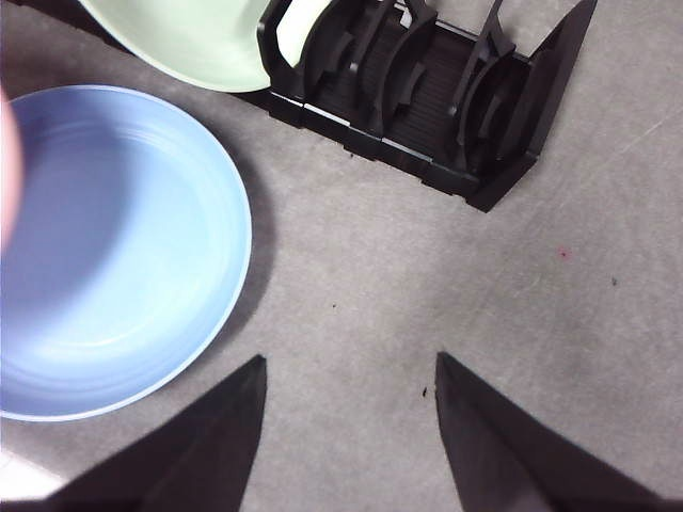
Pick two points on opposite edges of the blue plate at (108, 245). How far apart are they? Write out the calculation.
Actual span ≈ 18.9 cm
Edge pixels: (125, 89), (125, 405)
Apparent span = 405 - 89 = 316 px
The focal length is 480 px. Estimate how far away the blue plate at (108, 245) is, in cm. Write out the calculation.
Depth = focal length · actual span / apparent span = 480 · 18.9 / 316 = 28.7 cm
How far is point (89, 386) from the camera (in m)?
0.266
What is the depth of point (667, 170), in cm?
34.8
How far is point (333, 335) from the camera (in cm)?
29.9
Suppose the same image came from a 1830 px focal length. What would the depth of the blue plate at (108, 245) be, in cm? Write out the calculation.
Depth = focal length · actual span / apparent span = 1830 · 18.9 / 316 = 109.5 cm
